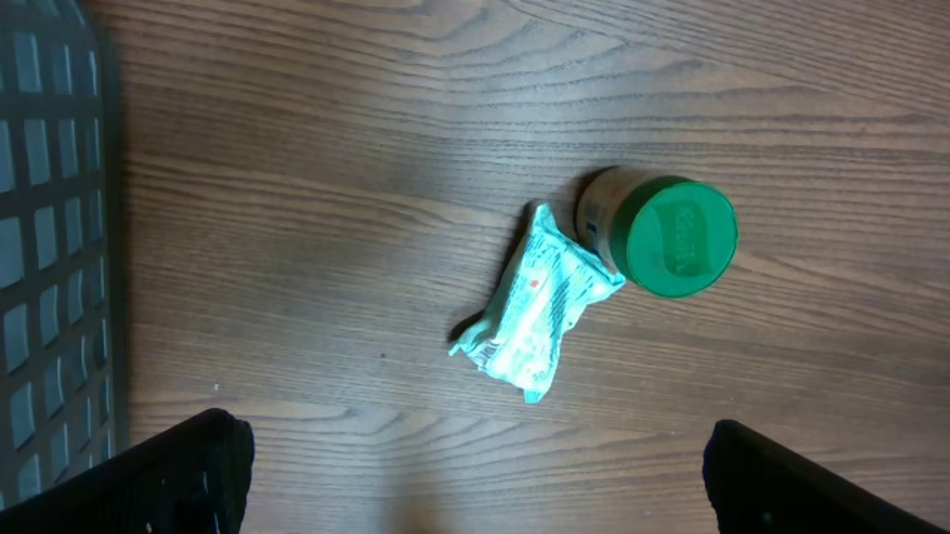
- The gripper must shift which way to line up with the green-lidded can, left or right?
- Confirmed: right.
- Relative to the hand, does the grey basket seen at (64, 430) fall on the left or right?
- Left.
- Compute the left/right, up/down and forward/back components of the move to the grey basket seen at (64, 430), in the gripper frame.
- The gripper should go 20.1 cm left, 10.2 cm down and 10.3 cm forward.
